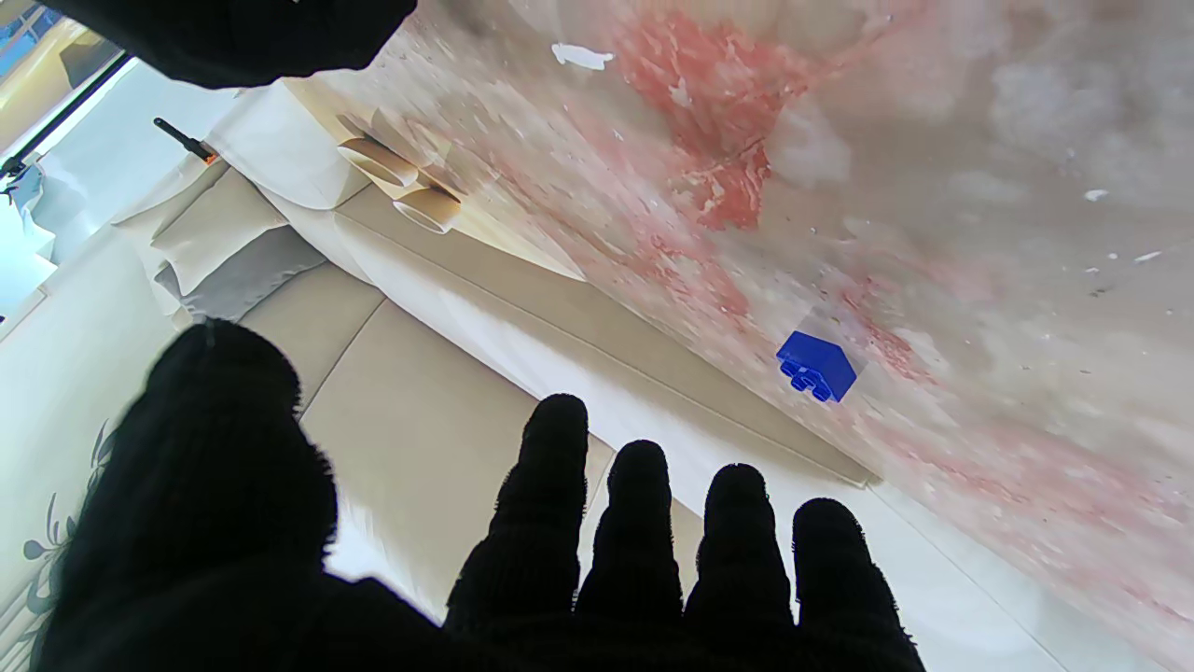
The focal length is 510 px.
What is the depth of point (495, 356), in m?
0.56
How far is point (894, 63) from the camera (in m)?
0.12
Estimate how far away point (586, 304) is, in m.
0.55
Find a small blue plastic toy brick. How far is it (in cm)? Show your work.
Position in the image: (814, 362)
Endpoints: (781, 349), (852, 384)
Size in the image = sqrt((852 - 781)^2 + (384 - 349)^2) = 79 px
Actual size: about 4.2 cm
Depth = focal length * actual size / size in the image = 510 * 4.2 / 79 = 27.1 cm
